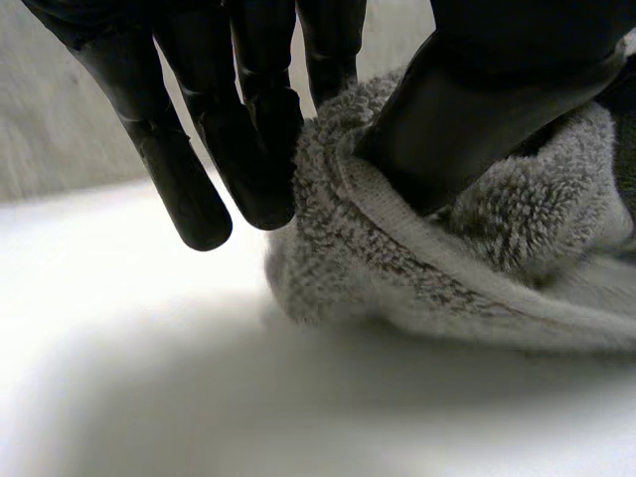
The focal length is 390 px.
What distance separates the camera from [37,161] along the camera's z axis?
20.30 inches

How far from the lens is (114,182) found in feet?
1.92

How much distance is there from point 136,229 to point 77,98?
0.29m

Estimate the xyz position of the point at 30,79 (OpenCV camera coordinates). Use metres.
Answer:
(-0.368, -0.207, 0.493)

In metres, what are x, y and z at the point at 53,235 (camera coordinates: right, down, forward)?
(-0.251, -0.006, 0.365)

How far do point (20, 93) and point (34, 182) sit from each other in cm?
11.1

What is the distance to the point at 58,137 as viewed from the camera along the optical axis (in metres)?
0.53

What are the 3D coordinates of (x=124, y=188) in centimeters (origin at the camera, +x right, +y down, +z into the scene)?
(-29.5, -8.1, 58.9)

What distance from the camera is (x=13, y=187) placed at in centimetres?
50.5

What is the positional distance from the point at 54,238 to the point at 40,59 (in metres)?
0.29

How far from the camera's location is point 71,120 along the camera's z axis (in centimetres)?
53.1

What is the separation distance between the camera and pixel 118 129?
57.2 centimetres

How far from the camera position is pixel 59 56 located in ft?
1.66

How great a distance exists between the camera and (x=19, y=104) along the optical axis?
491 millimetres

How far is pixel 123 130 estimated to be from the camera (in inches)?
22.69
